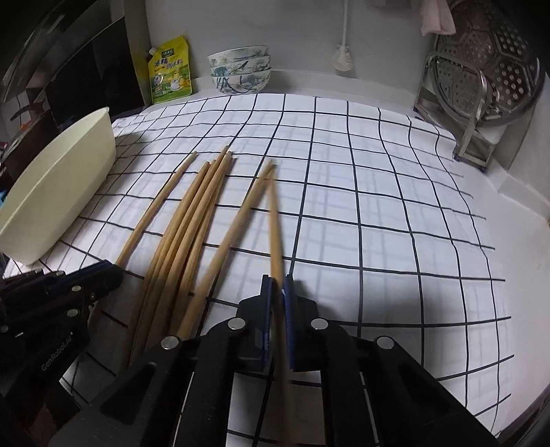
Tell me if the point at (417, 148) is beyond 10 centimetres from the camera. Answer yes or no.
Yes
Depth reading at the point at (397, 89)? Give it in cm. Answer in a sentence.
The distance between the lens and the point at (397, 89) is 33.8 centimetres.
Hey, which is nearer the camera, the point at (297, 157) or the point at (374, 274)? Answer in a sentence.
Comparing the point at (297, 157) and the point at (374, 274), the smaller distance from the camera belongs to the point at (374, 274).
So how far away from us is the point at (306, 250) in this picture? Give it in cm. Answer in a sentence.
The distance from the camera to the point at (306, 250) comes out to 14.6 centimetres.
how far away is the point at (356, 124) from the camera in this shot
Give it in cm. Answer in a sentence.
The point at (356, 124) has a depth from the camera of 25.4 centimetres.
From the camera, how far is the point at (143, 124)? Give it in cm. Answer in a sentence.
The point at (143, 124) sits 30.6 centimetres from the camera.
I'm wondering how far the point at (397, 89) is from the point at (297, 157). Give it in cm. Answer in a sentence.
The direct distance between the point at (297, 157) and the point at (397, 89) works out to 38.0 centimetres.
